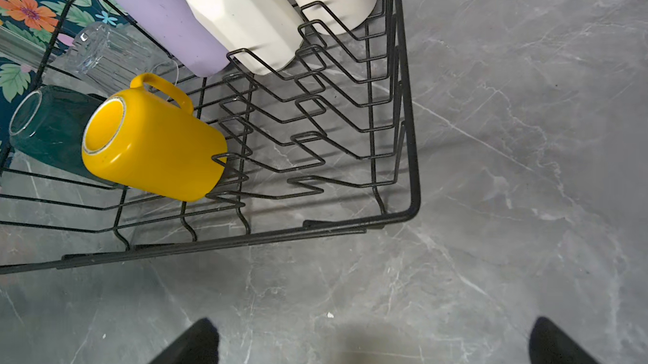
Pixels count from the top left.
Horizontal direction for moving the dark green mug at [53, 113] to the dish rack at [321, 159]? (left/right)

right

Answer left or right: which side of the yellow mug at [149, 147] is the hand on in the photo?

right

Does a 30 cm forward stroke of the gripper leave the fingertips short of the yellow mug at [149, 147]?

no

